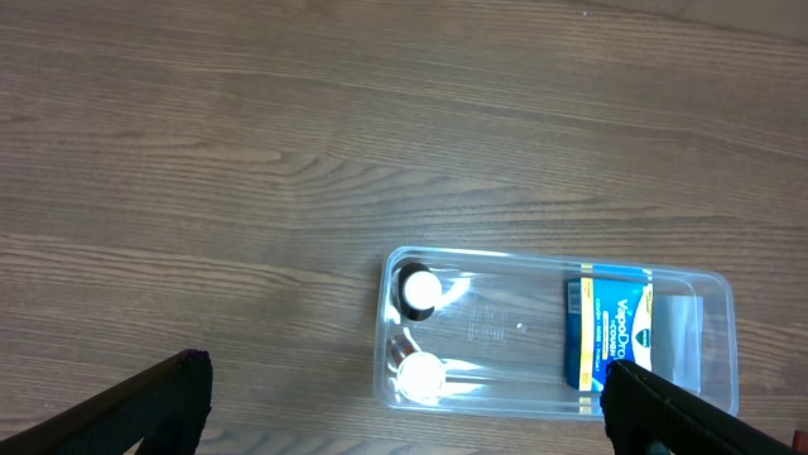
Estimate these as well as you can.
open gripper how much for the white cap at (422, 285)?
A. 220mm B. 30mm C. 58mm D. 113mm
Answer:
B
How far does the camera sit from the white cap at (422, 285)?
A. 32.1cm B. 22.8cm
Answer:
A
